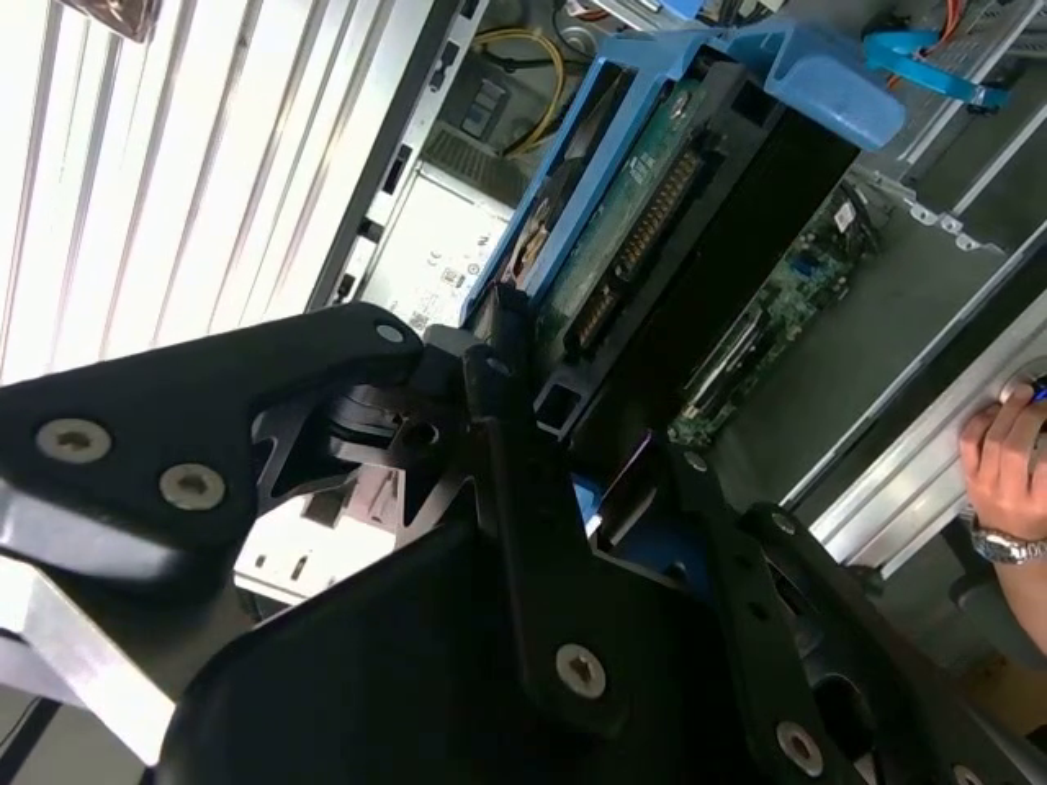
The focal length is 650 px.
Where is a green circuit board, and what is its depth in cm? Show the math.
Location: (645, 187)
Edge pixels: (540, 367), (703, 91)
Size in pixels = sqrt((703 - 540)**2 + (367 - 91)**2) = 321 px
True size ~ 6.2 cm
Depth = focal length * true size / size in pixels = 650 * 6.2 / 321 = 12.6 cm
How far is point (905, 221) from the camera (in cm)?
48.2
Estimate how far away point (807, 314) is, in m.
0.534
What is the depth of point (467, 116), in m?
0.468
